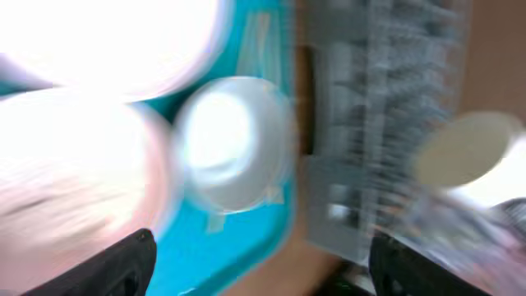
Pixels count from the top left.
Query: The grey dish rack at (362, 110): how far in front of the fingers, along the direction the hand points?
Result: The grey dish rack at (362, 110): 25.3 cm.
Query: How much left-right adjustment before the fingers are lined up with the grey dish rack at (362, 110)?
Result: It's 12.5 cm to the right.
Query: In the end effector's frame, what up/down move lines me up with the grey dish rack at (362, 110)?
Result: Move 3.2 cm down.
